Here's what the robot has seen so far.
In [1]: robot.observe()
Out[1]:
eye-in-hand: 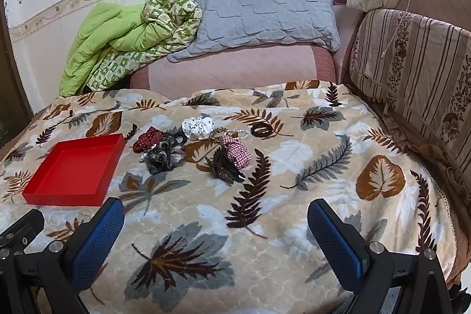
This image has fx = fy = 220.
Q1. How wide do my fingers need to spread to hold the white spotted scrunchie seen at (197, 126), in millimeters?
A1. Best guess: 84 mm.

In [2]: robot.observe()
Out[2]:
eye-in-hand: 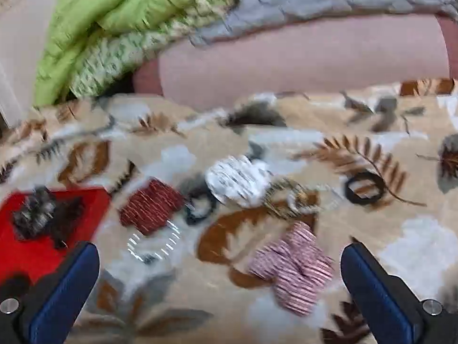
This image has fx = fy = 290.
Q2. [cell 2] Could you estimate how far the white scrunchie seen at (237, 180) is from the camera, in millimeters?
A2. 363 mm.

